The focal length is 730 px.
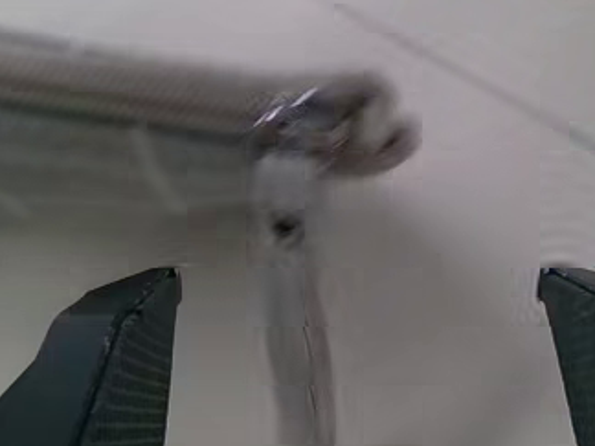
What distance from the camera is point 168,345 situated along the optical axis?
9.1 cm

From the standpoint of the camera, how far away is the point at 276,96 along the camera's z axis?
0.351 feet

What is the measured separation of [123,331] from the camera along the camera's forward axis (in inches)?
2.98

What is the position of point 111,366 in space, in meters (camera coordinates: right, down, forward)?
(-0.018, 0.014, 0.070)

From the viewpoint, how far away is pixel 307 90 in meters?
0.11

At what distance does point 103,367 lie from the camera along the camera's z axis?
2.72 inches

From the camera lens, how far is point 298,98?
0.350ft

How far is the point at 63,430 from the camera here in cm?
6.2

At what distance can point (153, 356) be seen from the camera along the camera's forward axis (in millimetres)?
84

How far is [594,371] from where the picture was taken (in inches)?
3.34
